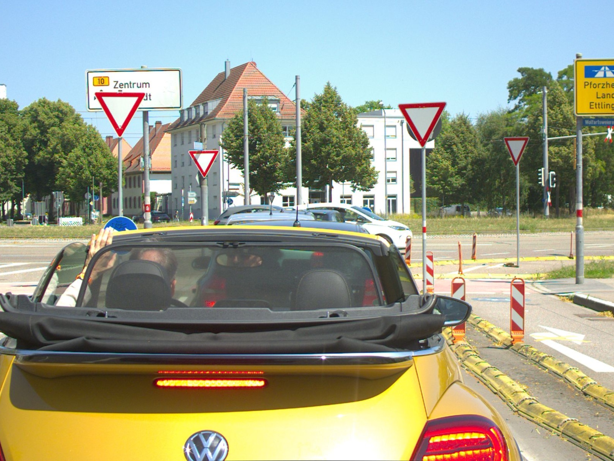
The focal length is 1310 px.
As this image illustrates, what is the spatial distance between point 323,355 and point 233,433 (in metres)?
0.42

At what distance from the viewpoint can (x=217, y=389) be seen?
10.8 feet

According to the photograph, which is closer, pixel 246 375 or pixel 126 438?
pixel 126 438

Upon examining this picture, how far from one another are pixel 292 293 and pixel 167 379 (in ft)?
3.82

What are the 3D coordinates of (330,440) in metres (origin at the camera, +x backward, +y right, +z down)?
(-3.37, 0.06, 0.53)

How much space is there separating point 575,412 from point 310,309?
5.98 meters

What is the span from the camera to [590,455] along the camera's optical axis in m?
8.12

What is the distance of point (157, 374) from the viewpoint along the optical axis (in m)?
3.58

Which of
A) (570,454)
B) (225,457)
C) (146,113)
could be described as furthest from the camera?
(146,113)

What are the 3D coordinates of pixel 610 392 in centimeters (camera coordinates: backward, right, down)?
(-1057, 244, 129)

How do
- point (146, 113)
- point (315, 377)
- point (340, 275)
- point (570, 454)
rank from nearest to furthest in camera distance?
point (315, 377)
point (340, 275)
point (570, 454)
point (146, 113)

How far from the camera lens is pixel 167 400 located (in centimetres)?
347

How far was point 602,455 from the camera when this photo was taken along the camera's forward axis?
8152 mm

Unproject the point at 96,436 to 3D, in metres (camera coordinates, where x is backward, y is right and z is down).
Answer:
(-3.41, -0.54, 0.53)

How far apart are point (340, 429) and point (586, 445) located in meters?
5.37

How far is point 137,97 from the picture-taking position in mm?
21245

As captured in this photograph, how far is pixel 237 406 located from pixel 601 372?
9.53 meters

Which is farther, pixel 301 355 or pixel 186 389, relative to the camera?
pixel 301 355

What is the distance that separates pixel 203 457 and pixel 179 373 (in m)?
0.28

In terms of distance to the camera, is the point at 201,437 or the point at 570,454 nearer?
the point at 201,437

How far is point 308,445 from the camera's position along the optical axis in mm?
3346

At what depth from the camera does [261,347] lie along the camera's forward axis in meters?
3.72

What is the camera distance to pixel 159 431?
341 centimetres
